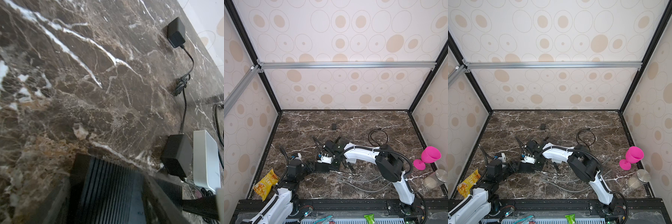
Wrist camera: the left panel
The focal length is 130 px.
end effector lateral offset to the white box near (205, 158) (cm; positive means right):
19
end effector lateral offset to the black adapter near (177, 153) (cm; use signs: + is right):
10
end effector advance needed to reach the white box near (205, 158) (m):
0.11
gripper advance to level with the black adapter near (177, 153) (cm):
7
